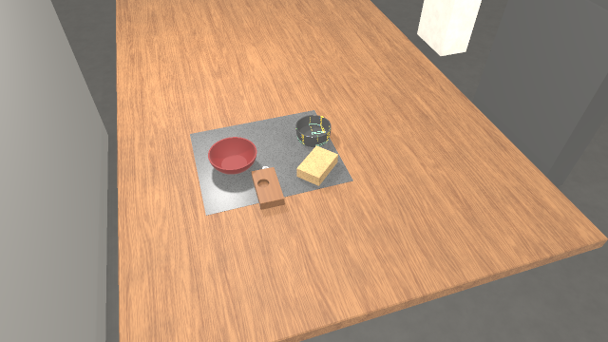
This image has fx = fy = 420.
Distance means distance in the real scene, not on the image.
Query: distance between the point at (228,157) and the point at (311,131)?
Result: 20 centimetres
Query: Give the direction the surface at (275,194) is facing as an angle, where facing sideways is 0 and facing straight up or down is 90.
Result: 90 deg
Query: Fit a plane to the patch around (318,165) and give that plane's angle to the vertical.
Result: 90 deg
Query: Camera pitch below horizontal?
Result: 45 deg
